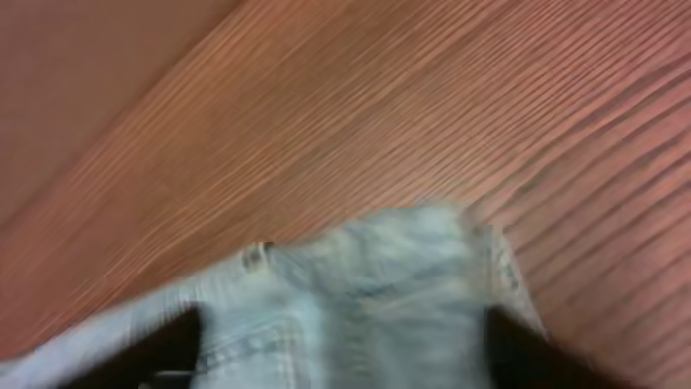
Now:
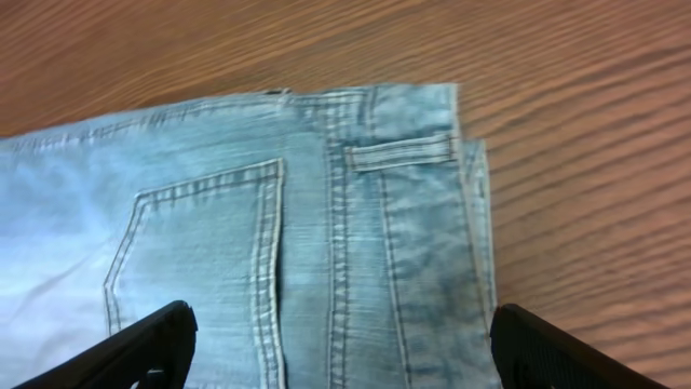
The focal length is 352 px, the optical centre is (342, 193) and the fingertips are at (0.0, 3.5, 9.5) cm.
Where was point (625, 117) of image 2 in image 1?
[646, 152]
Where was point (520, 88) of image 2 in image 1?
[517, 150]
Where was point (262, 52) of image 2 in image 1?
[250, 184]
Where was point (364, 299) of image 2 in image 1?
out of view
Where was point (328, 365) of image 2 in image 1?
out of view
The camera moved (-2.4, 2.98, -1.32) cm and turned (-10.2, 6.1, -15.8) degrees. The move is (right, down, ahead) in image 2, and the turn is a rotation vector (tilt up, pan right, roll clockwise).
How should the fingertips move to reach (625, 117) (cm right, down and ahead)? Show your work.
In image 1: (646, 152)
Lens distortion: small
With the camera's turn undone = (646, 152) rotated by (10.2, -6.1, 15.8) degrees = (598, 169)
Parallax in y = 169 - 117 = 52 px
Pixels from centre = 169 - 193 = -24 px
Depth = (focal length × move down - pixels from centre × move ahead) / parallax = (352 × 2.98 - (-24) × (-1.32)) / 52 = (1048.96 - 31.68) / 52 = 1017.28 / 52 = 19.6 cm
Right of the camera ≈ 16.0 cm
Down from the camera ≈ -4.3 cm
From the fingertips = (right, down, depth) - fingertips = (16.0, -4.3, 19.6) - (0.0, 3.5, 9.5) = (16.0, -7.8, 10.1) cm
Would closing now pinch that exact spot? no
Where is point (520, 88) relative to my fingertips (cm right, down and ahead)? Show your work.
In image 1: (517, 150)
Lens distortion: small
With the camera's turn undone = (517, 150) rotated by (10.2, -6.1, 15.8) degrees = (490, 133)
Parallax in y = 133 - 88 = 45 px
Pixels from centre = 133 - 193 = -60 px
Depth = (focal length × move down - pixels from centre × move ahead) / parallax = (352 × 2.98 - (-60) × (-1.32)) / 45 = (1048.96 - 79.2) / 45 = 969.76 / 45 = 21.6 cm
Right of the camera ≈ 11.1 cm
Down from the camera ≈ -6.5 cm
From the fingertips = (right, down, depth) - fingertips = (11.1, -6.5, 21.6) - (0.0, 3.5, 9.5) = (11.1, -10.0, 12.1) cm
Would closing now pinch that exact spot? no
